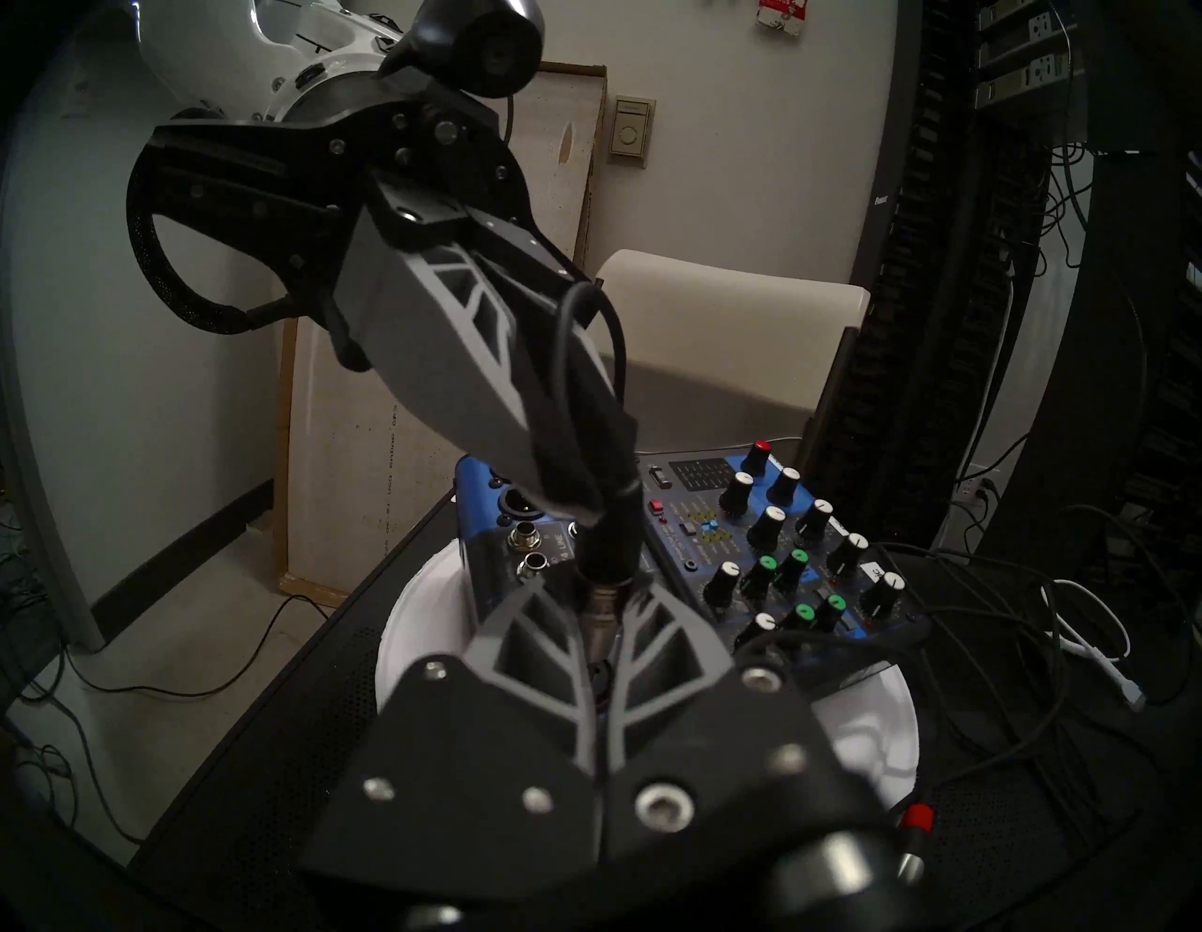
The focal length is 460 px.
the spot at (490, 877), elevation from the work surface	112 mm.
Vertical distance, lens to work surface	172 mm.
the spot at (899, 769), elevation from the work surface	0 mm.
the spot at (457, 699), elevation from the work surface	106 mm.
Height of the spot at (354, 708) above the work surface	0 mm.
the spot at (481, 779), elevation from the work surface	110 mm.
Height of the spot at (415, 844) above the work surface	110 mm.
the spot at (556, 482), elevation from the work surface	131 mm.
